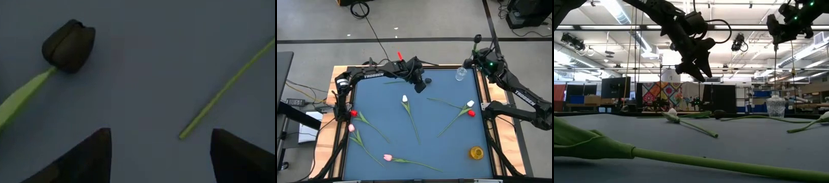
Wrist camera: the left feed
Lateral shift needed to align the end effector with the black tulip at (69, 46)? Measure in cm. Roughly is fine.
7cm to the left
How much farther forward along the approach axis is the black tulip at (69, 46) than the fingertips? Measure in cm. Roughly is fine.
12cm
